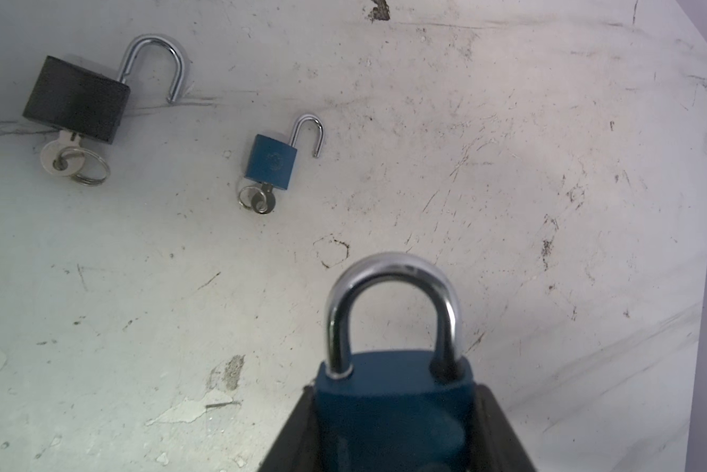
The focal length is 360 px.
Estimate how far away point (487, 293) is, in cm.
30.4
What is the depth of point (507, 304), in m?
0.32
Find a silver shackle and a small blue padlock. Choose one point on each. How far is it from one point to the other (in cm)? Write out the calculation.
Silver shackle: at (391, 266), depth ≈ 8.6 cm
Small blue padlock: at (394, 401), depth ≈ 8.2 cm
Offset in the image plane ≈ 2.8 cm
Depth offset = 8.6 − 8.2 = 0.4 cm
Straight-line distance = √(offset in the image plane² + depth offset²) = √(2.8² + 0.4²) = 2.8 cm
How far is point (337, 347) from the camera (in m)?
0.09
